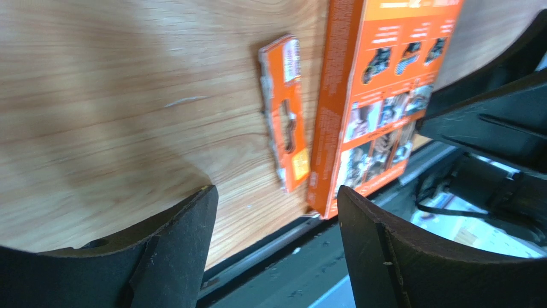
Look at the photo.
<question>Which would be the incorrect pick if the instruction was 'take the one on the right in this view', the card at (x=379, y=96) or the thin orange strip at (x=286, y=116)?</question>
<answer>the thin orange strip</answer>
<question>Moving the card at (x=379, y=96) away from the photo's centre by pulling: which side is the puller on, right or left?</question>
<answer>right</answer>
